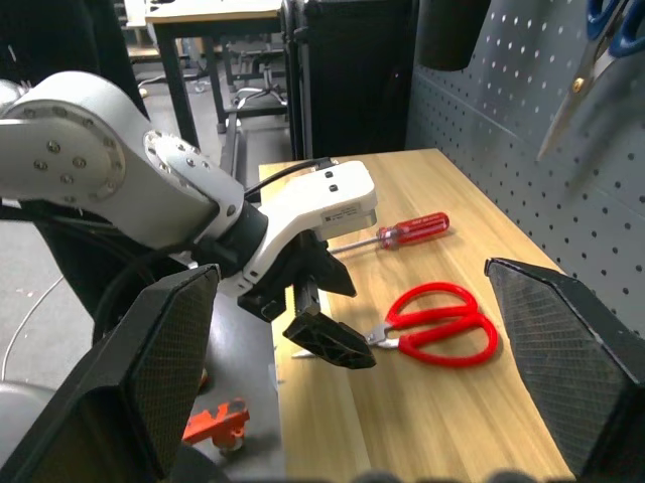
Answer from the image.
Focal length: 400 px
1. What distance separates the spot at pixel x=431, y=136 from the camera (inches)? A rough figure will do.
Estimated at 25 inches.
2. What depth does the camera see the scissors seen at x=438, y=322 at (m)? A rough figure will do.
The camera is 0.33 metres from the scissors seen at x=438, y=322.
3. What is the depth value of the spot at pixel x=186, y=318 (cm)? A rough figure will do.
About 8 centimetres from the camera.
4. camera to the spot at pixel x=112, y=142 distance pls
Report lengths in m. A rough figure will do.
Depth: 0.18 metres.
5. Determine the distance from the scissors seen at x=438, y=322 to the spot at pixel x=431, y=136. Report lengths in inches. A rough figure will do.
Estimated: 16 inches.
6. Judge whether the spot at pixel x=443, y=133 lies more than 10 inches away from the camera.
yes
